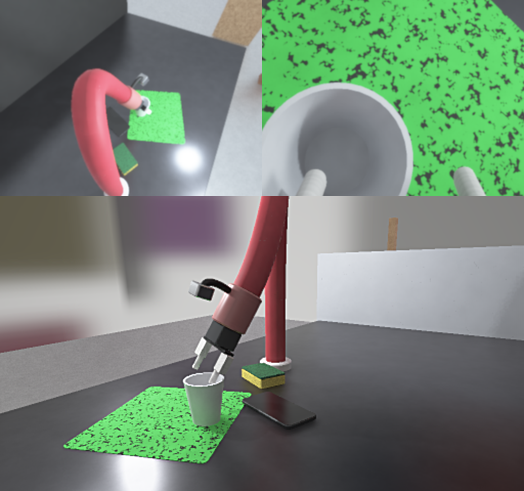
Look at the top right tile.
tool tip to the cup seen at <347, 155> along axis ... 0.070 m
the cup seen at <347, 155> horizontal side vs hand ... Left
